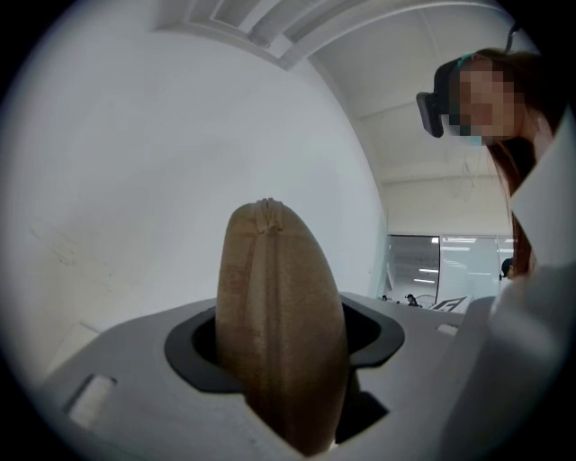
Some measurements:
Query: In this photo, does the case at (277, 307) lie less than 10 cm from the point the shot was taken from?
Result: Yes.
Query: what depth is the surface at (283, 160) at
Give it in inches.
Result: It's about 19.9 in away.
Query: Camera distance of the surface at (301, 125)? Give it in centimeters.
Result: The depth is 57.7 cm.
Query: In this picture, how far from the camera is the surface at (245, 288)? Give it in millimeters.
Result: Maybe 62 mm.
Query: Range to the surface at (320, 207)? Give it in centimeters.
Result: About 66.9 cm.
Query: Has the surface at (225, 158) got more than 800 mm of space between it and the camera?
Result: No.
